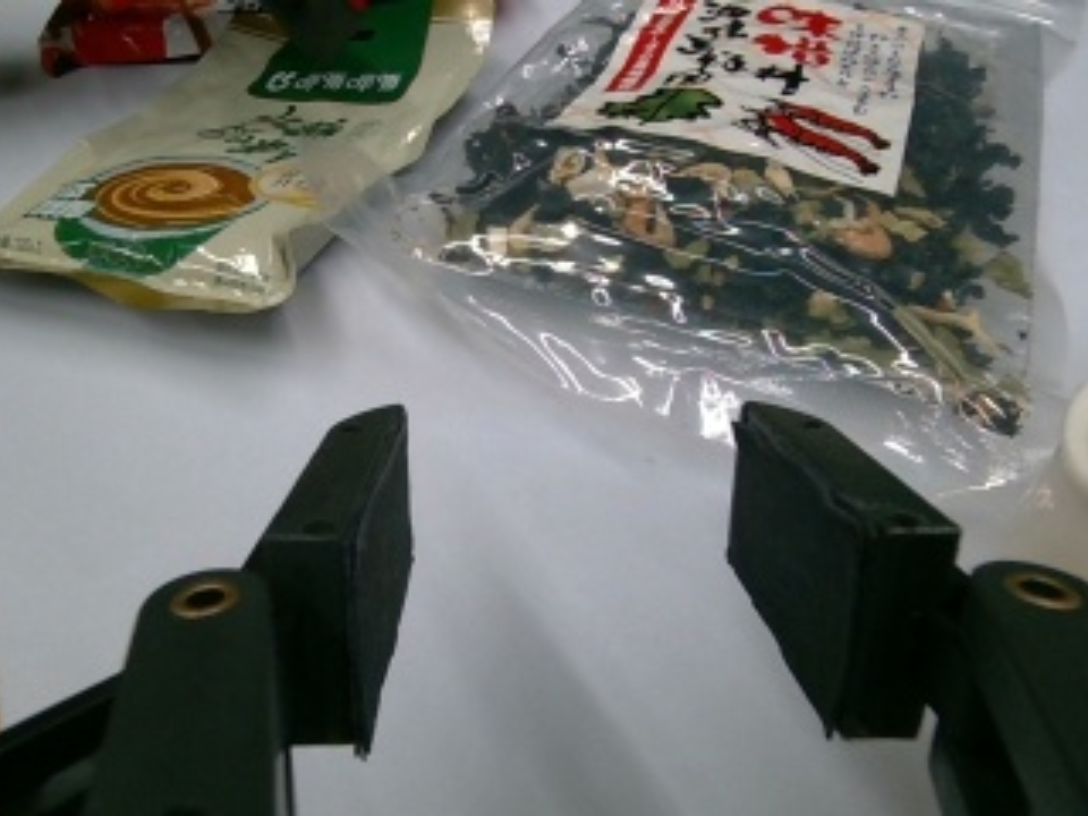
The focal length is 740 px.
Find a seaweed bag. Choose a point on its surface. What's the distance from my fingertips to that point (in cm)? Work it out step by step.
Where the fingertips would meet: at (567, 451), depth ≈ 11.2 cm
Seaweed bag: at (722, 212), depth ≈ 18.9 cm
Ahead = object depth - fingertip depth = 18.9 - 11.2 = 7.7 cm
Right of the fingertips ≈ 4.6 cm
Down from the fingertips ≈ -5.7 cm
Distance = sqrt(ahead^2 + right^2 + down^2) = sqrt(7.7^2 + 4.6^2 + (-5.7)^2) = 10.6 cm
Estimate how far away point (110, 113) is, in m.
0.296
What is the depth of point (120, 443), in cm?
18.5
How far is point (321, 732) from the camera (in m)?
0.072
